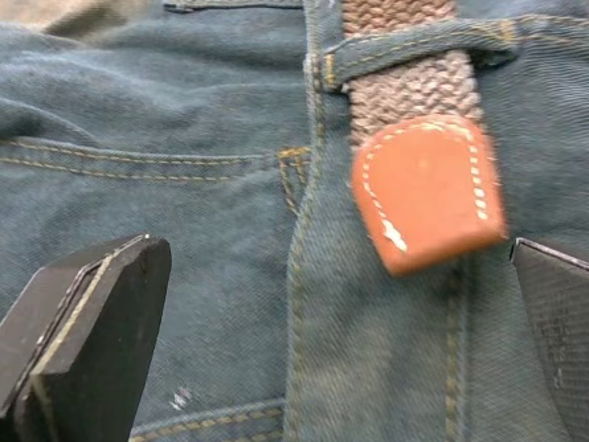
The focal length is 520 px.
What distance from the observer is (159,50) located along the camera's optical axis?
0.18 meters

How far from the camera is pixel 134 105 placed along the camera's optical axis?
16.3cm

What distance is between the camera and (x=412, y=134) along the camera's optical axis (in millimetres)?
117

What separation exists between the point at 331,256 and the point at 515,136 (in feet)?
0.18

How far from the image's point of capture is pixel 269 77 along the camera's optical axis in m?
0.17

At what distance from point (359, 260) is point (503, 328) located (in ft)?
0.11

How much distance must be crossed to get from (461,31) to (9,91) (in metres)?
0.14

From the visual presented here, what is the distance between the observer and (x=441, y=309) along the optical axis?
0.12 m

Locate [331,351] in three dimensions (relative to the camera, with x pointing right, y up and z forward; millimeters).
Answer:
(8, -29, 115)

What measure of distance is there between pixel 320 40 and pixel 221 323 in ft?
0.28

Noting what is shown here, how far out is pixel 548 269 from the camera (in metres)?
0.09

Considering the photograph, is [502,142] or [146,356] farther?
[502,142]

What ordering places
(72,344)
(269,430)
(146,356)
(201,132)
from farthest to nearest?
1. (201,132)
2. (269,430)
3. (146,356)
4. (72,344)

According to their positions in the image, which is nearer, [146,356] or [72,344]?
[72,344]

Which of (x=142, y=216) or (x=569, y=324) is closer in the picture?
(x=569, y=324)

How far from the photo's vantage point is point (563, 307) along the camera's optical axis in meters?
0.08

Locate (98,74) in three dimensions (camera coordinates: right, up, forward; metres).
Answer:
(-0.063, 0.047, 0.170)

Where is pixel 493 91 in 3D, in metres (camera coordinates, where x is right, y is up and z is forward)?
(0.053, 0.034, 0.137)

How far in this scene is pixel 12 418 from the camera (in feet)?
0.18

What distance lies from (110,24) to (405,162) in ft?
0.46

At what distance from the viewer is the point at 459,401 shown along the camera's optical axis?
106 millimetres

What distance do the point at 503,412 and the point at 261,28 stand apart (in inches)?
5.43

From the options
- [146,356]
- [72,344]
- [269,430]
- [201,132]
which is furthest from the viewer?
[201,132]
